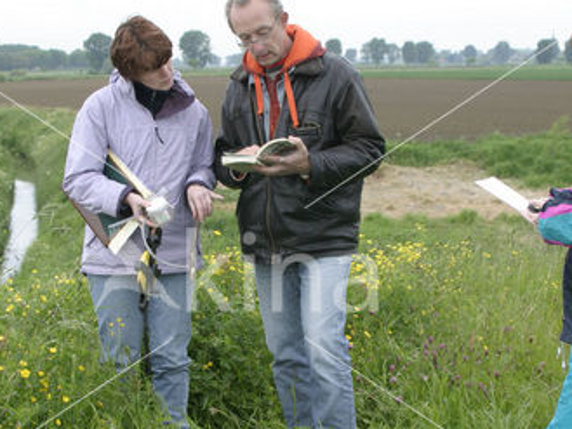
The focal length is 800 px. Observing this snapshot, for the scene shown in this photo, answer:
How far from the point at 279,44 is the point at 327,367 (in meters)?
1.21

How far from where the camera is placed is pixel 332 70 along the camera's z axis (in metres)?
3.02

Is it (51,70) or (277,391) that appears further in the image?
(51,70)

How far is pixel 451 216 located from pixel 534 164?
18.3ft

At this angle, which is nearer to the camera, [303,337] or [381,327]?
[303,337]

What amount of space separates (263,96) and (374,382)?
1378mm

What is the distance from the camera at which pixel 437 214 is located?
13.9 m

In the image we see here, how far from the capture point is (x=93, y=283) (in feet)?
10.3

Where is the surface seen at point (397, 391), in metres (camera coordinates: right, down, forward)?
(0.53, 0.84, 3.78)

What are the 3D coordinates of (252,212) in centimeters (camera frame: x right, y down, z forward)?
(-13, -1, 309)

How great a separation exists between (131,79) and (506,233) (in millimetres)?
8281

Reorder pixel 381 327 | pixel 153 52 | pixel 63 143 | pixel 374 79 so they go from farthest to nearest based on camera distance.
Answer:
pixel 374 79 → pixel 63 143 → pixel 381 327 → pixel 153 52

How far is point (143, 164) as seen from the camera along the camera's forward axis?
124 inches

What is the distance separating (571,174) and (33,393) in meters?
15.4

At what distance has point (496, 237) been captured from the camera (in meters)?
9.82

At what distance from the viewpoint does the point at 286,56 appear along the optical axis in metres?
3.01

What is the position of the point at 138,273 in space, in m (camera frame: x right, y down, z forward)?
(-0.58, 0.23, 3.07)

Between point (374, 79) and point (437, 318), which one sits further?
point (374, 79)

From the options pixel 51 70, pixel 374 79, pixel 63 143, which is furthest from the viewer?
pixel 374 79

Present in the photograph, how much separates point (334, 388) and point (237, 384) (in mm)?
851

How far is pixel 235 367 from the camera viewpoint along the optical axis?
3.71 meters

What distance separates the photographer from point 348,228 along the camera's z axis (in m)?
3.05

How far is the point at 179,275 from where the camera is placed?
3196 millimetres
